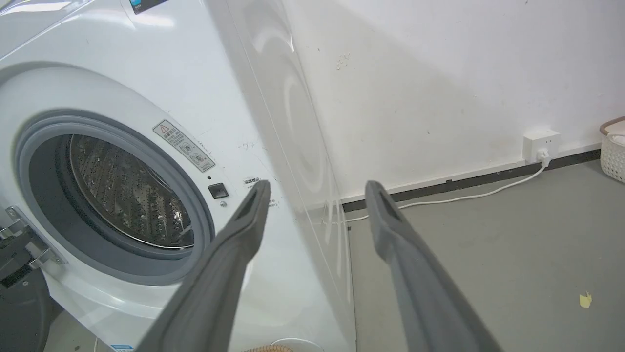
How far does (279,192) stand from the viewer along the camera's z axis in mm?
304

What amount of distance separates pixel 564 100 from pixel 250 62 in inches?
38.63

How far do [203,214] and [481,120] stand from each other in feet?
2.801

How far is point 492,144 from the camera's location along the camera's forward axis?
31.13 inches

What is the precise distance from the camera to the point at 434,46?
680 mm

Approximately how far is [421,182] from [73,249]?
965 millimetres

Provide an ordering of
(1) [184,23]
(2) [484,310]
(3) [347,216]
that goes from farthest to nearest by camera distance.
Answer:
(3) [347,216] → (2) [484,310] → (1) [184,23]

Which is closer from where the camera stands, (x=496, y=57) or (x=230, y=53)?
(x=230, y=53)

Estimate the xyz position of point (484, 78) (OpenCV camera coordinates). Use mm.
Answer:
(526, -284, 706)

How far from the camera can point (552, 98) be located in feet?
2.346

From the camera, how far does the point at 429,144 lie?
2.646 ft

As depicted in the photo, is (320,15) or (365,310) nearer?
(365,310)

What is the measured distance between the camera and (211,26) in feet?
0.738

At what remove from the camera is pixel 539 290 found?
51.9 cm

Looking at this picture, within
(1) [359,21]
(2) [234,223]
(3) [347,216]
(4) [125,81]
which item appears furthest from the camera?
(3) [347,216]

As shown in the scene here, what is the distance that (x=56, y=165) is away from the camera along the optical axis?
1.353 ft

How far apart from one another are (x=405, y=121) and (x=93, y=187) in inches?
33.65

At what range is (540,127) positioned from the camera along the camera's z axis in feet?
2.478

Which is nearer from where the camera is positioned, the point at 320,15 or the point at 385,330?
the point at 385,330

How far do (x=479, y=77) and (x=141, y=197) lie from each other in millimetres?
1003

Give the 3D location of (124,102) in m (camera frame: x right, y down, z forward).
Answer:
(-0.227, -0.085, 0.286)

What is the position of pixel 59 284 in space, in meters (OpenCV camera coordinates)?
(-0.517, 0.232, 0.464)

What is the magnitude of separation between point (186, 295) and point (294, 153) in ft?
1.092
